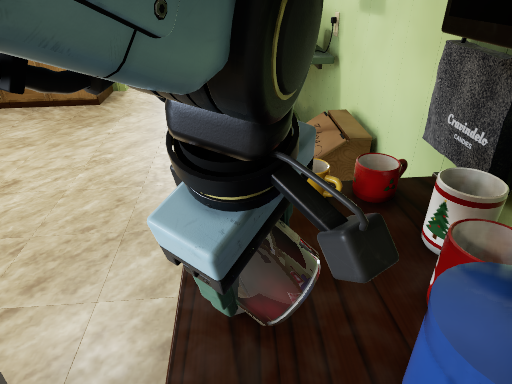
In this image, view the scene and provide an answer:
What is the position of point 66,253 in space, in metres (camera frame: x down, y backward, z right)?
(0.294, -1.687, -0.905)

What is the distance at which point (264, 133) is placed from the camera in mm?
153

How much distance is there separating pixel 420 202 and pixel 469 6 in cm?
35.1

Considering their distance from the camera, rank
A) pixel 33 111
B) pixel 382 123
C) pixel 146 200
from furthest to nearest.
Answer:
pixel 33 111, pixel 146 200, pixel 382 123

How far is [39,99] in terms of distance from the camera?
3587mm

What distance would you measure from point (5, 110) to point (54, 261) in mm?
2785

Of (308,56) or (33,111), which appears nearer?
(308,56)

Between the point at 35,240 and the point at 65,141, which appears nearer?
the point at 35,240

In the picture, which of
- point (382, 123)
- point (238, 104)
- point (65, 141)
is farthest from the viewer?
point (65, 141)

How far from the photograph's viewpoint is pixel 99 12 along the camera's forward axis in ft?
0.195

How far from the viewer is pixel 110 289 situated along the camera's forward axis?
4.874 feet

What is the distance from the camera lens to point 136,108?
3.584 meters

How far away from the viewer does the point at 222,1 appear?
92mm

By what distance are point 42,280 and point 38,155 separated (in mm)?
1470

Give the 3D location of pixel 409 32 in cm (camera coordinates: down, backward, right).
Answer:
(-50.2, -111.2, 48.3)

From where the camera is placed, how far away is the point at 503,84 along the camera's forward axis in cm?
67.0

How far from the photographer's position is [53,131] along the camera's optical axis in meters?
3.068

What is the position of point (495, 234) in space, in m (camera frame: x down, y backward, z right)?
(0.045, -0.377, 0.255)

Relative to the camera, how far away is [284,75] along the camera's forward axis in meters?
0.121

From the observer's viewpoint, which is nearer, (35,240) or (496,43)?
(496,43)

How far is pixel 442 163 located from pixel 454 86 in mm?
233

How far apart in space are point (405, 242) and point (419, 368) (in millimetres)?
274

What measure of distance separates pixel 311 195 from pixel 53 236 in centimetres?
196.2
